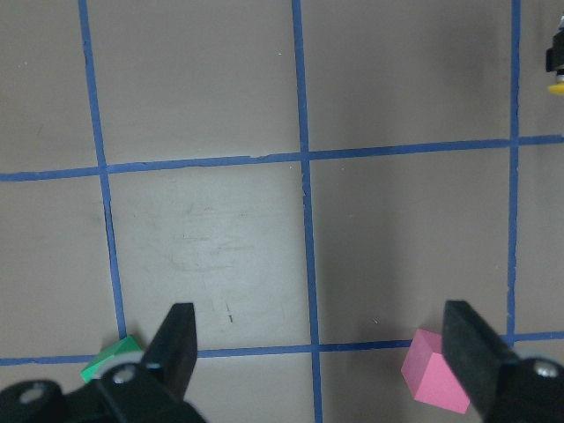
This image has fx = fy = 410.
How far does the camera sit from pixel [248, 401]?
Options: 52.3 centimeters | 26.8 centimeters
52.3 centimeters
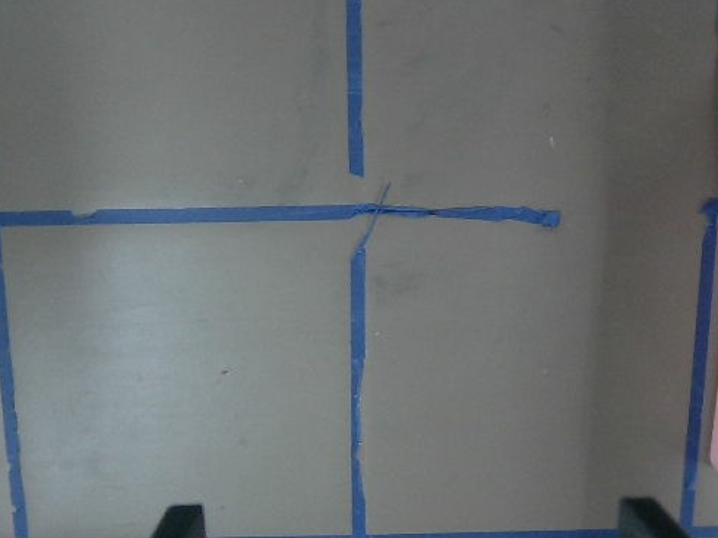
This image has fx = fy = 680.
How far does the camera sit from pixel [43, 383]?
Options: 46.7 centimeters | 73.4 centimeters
46.7 centimeters
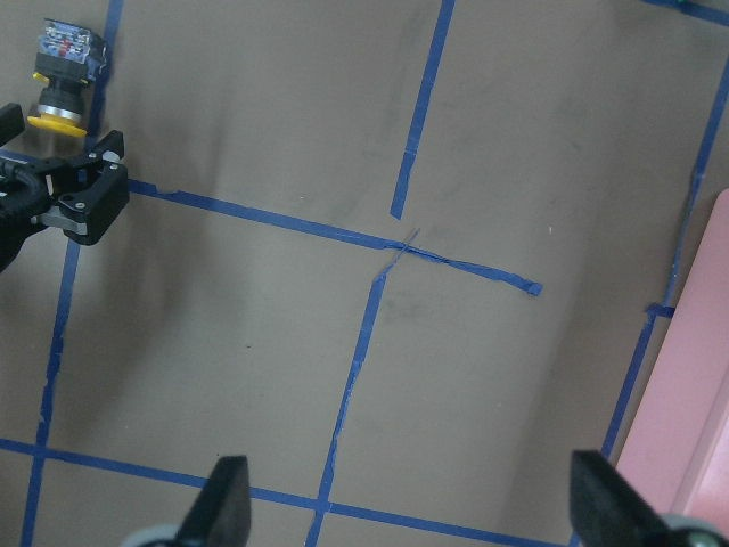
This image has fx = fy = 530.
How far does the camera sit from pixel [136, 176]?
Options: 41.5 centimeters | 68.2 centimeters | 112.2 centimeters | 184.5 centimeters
41.5 centimeters
